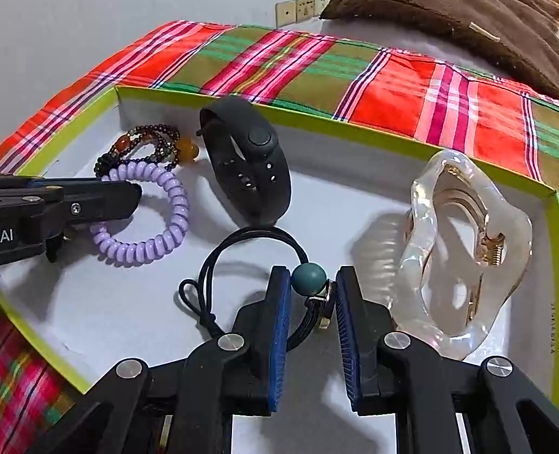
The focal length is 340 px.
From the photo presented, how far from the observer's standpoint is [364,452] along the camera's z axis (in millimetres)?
98

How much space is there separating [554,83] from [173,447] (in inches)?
17.36

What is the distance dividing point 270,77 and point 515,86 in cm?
23.1

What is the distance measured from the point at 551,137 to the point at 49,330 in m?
0.348

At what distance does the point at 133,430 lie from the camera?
52mm

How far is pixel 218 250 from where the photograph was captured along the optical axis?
15.1 cm

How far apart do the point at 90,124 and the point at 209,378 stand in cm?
19.7

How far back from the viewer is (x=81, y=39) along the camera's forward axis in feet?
2.050

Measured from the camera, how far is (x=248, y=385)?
0.069 meters

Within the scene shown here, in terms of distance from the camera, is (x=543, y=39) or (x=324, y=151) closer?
(x=324, y=151)

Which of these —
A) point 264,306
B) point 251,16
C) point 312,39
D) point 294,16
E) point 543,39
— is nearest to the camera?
point 264,306

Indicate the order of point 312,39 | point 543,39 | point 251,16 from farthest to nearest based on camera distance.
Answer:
point 251,16, point 543,39, point 312,39

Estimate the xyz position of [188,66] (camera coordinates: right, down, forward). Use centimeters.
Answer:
(-8.2, -13.7, 26.0)

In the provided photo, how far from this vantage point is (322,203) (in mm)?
166

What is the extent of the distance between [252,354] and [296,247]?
77 mm

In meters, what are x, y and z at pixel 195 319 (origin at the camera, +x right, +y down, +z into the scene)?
(-0.036, 0.039, 0.134)

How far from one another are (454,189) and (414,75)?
5.86 inches

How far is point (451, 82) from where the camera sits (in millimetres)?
224

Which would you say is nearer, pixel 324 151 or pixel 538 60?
pixel 324 151

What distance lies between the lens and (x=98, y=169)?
0.175 m

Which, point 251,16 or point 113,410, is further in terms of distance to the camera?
point 251,16

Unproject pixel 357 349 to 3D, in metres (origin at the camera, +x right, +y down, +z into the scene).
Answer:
(0.018, 0.030, 0.075)

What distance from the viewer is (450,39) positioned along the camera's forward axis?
0.291 meters
